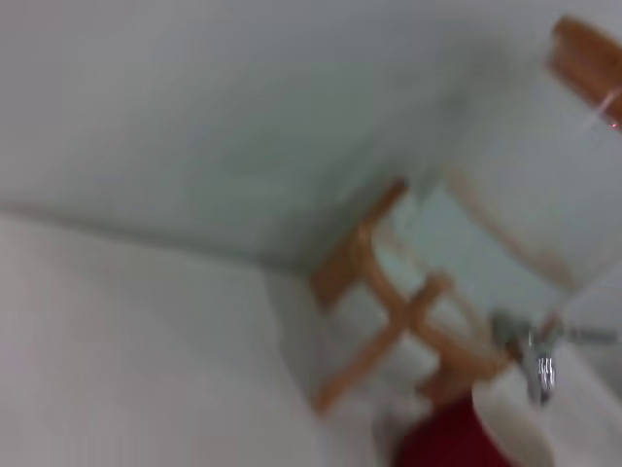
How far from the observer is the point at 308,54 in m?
0.410

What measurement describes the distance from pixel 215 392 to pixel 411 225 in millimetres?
183

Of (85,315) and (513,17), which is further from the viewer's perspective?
(513,17)

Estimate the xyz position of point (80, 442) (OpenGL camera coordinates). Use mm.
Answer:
(-111, -102, -297)

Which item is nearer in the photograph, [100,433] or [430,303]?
[100,433]

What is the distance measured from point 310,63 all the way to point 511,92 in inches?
6.09

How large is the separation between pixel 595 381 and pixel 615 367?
0.142m

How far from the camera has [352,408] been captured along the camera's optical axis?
0.459m

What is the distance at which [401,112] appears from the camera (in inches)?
18.75

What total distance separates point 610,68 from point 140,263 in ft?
1.133

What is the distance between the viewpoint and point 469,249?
420 mm

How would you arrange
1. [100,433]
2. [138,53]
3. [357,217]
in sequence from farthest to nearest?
[357,217]
[138,53]
[100,433]

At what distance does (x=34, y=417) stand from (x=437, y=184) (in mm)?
305

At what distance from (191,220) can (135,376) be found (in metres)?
0.145

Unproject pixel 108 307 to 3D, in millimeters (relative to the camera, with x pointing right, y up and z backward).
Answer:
(-129, -47, -393)

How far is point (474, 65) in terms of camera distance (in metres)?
0.476

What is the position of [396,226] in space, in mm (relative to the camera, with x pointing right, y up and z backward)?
(70, 8, -453)

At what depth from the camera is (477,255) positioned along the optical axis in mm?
419

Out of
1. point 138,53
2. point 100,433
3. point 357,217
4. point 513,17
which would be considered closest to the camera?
point 100,433

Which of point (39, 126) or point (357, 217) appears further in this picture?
point (357, 217)

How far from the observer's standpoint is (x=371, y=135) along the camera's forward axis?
48.0cm

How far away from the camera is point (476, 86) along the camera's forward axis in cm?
49.0

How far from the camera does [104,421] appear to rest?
0.314 metres
